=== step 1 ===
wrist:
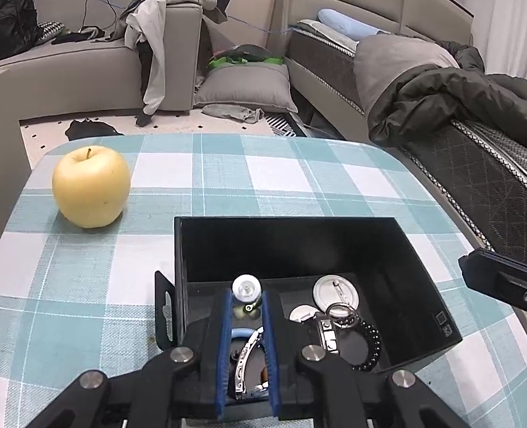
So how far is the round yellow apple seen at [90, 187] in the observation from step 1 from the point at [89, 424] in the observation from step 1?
Roughly 7.8 inches in a straight line.

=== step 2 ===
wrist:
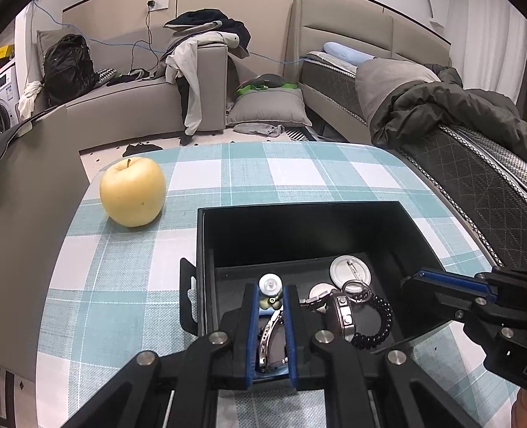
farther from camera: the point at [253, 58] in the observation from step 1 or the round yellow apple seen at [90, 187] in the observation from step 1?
The point at [253, 58] in the observation from step 1 lies farther out.

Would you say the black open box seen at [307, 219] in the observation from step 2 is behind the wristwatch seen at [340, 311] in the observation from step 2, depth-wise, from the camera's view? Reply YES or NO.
YES

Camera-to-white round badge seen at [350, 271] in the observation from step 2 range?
The depth is 8.2 inches.

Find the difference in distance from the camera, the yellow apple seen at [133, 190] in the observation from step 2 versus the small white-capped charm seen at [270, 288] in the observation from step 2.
by 3.1 inches

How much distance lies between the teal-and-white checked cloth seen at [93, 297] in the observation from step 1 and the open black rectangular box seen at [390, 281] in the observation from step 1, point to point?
Roughly 9.4 inches.

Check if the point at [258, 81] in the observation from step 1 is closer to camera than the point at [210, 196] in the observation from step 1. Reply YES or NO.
NO

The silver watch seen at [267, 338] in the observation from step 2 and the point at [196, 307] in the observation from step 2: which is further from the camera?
I'd go with the silver watch seen at [267, 338] in the observation from step 2.

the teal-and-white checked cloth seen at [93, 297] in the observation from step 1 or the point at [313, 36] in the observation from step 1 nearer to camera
The teal-and-white checked cloth seen at [93, 297] in the observation from step 1, I think.

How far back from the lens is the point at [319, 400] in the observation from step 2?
Roughly 4.9 inches.

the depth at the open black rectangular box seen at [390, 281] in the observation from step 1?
The open black rectangular box seen at [390, 281] in the observation from step 1 sits about 8.6 inches away.

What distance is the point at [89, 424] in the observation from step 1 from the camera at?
I'd say 1.8 inches.

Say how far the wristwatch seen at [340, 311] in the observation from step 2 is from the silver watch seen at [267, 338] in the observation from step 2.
Close to 2.0 inches.

